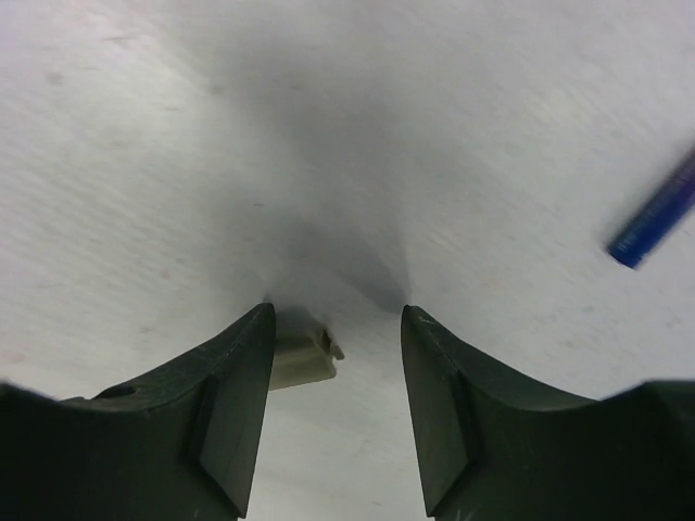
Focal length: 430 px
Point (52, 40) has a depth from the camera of 4 inches.
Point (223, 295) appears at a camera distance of 6 inches.
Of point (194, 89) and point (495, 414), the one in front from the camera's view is point (495, 414).
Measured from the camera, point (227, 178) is 5 inches away.
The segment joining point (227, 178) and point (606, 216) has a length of 5 inches.
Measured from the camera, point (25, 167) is 5 inches away.
